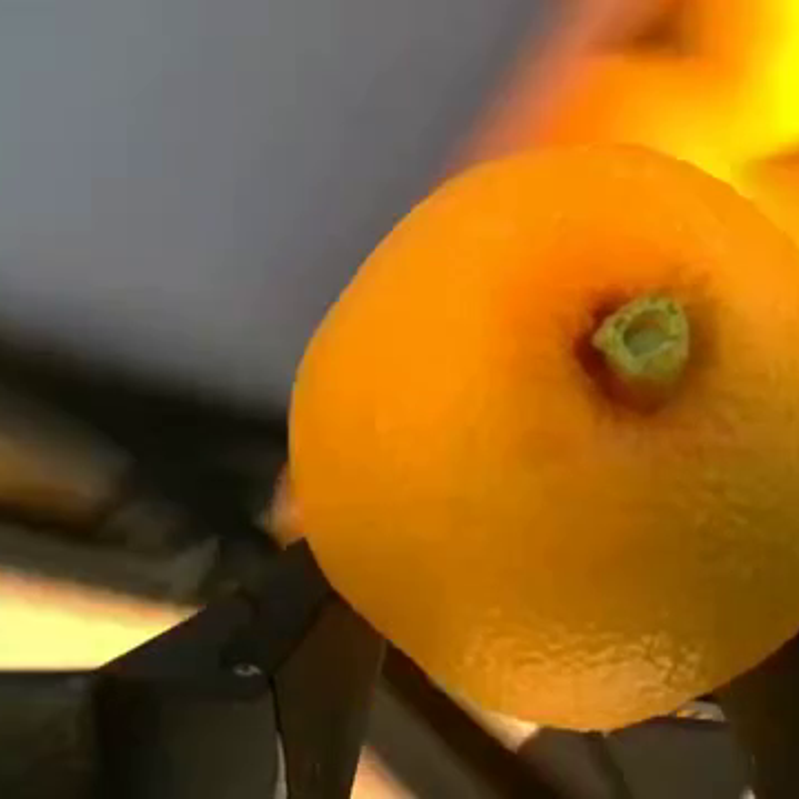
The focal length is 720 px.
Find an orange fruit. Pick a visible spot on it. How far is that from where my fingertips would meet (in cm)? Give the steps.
Where the fingertips would meet: at (519, 533), depth ≈ 11.0 cm
Orange fruit: at (571, 418), depth ≈ 5.7 cm
Ahead = object depth − fingertip depth = 5.7 − 11.0 = -5.3 cm
Right of the fingertips ≈ -0.1 cm
Down from the fingertips ≈ -1.8 cm
Straight-line distance = √(ahead² + right² + down²) = √((-5.3)² + (-0.1)² + (-1.8)²) = 5.6 cm
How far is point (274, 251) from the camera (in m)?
0.204
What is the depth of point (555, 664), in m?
0.060
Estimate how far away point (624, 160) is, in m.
0.064
